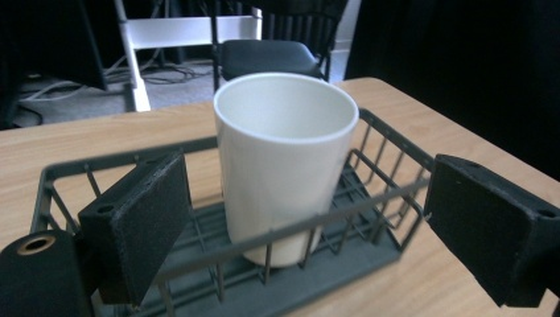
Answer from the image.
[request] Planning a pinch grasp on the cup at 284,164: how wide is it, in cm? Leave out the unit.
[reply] 6.3
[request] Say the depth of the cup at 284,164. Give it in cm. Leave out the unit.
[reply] 12.5
